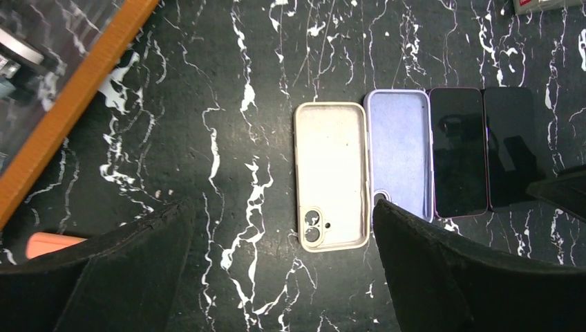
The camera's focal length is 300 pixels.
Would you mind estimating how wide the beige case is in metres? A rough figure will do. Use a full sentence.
To grasp the beige case, the gripper must open about 0.08 m.

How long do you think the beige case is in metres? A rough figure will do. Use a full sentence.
Judging from the image, the beige case is about 0.15 m long.

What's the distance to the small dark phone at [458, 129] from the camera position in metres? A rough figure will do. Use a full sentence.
Seen from the camera, the small dark phone at [458, 129] lies at a depth of 0.34 m.

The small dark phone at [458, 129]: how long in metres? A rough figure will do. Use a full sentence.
Taking its longest dimension, the small dark phone at [458, 129] measures about 0.14 m.

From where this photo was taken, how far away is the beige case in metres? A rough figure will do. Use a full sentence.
Measured from the camera, the beige case is 0.31 m away.

